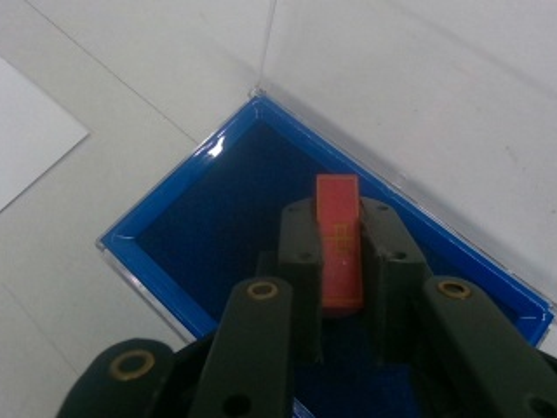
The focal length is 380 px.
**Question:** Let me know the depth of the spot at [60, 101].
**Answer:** ~18.0 cm.

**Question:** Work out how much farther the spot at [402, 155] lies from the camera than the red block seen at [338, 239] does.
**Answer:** ~6.5 cm.

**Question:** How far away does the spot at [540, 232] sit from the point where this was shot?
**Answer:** ~14.2 cm.

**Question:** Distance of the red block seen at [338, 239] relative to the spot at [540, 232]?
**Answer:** ~10.1 cm.

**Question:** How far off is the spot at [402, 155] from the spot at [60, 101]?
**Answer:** ~15.8 cm.

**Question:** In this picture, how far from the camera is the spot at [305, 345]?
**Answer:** ~7.8 cm.

